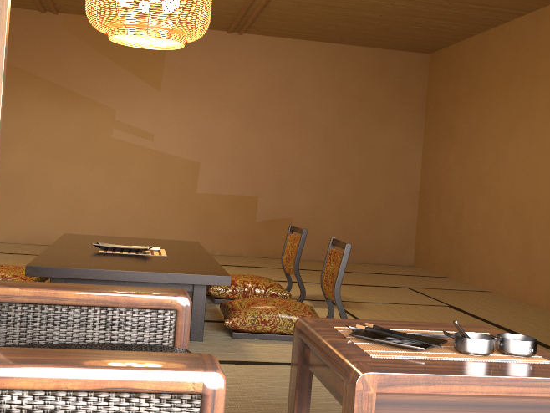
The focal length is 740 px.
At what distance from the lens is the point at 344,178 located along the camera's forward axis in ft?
28.1

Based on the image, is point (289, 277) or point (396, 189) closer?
point (289, 277)

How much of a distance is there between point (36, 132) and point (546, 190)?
515cm

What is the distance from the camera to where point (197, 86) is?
8.20 meters

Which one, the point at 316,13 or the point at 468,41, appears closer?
the point at 316,13

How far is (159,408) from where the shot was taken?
1.17 metres

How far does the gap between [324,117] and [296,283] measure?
2723mm

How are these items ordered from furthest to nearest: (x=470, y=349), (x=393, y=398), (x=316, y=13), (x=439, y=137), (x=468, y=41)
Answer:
(x=439, y=137) > (x=468, y=41) > (x=316, y=13) > (x=470, y=349) > (x=393, y=398)

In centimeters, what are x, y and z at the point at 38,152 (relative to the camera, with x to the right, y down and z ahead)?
(-254, -58, 792)

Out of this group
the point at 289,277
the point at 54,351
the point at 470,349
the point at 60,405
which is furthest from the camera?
the point at 289,277

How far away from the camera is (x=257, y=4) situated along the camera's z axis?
6.90 meters

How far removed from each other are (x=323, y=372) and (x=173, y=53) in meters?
6.93

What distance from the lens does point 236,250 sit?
836 cm

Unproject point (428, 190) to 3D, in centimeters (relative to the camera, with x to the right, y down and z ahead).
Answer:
(175, -19, 846)

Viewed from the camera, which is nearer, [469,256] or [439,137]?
[469,256]

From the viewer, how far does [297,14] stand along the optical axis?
718 cm

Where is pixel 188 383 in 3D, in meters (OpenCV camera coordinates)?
(-0.14, 0.28, 1.17)

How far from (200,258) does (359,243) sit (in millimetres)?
4418

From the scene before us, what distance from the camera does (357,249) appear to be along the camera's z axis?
862 cm

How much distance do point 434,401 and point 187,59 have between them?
716cm

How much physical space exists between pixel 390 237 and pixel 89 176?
351 cm

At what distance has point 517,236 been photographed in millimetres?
6445

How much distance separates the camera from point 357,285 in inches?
258
